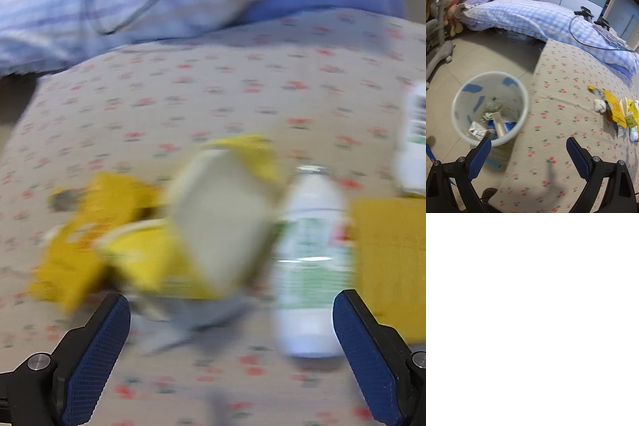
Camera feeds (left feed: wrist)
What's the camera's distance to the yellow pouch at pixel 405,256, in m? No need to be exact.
Its depth is about 0.16 m.
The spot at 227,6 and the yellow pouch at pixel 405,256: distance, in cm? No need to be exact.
I'd say 31 cm.
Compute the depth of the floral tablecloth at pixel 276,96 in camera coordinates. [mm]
It's 280 mm away.
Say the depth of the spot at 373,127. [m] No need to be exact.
Looks like 0.24 m.
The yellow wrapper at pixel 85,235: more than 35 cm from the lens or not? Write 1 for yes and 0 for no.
0
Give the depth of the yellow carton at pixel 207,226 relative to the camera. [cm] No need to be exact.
I'd say 17 cm.
